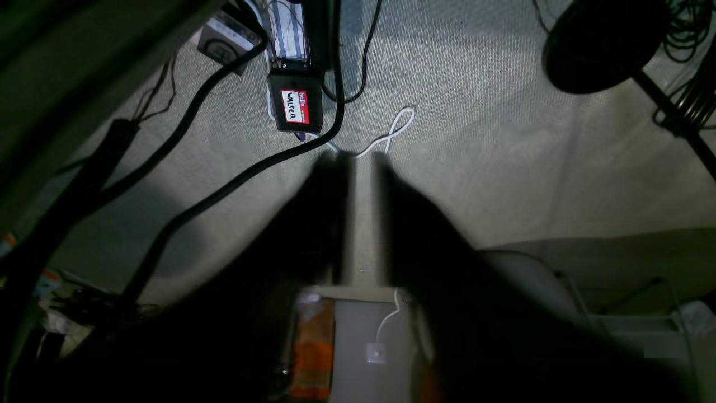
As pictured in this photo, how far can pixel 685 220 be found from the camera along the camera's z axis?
3.410 ft

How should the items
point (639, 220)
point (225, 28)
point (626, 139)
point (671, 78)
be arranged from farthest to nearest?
point (639, 220)
point (626, 139)
point (671, 78)
point (225, 28)

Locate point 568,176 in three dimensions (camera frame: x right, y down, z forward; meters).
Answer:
(0.603, -0.072, 0.875)

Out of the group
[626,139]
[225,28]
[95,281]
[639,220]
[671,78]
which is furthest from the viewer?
[95,281]

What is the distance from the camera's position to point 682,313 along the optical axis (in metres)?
1.507

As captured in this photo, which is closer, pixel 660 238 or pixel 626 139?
pixel 626 139

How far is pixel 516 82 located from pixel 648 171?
0.555 meters

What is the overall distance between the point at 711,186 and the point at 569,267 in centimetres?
51.2

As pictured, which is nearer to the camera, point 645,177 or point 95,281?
point 645,177

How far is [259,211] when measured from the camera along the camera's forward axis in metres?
0.972

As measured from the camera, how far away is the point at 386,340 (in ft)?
5.026

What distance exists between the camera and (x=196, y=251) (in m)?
1.138

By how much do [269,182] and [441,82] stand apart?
1.713ft

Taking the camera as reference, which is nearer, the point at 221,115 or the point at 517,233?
the point at 221,115

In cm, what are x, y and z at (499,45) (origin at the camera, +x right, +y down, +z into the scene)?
(28.0, -31.0, 60.4)

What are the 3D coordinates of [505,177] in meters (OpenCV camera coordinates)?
(0.420, -0.069, 0.875)

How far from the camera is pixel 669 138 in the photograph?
0.779 m

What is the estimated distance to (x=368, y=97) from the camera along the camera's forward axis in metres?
0.687

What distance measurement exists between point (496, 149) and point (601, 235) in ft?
2.112

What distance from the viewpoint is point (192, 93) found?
681mm

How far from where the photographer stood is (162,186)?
2.957 feet

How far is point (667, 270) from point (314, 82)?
1652 mm

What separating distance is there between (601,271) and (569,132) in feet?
2.816
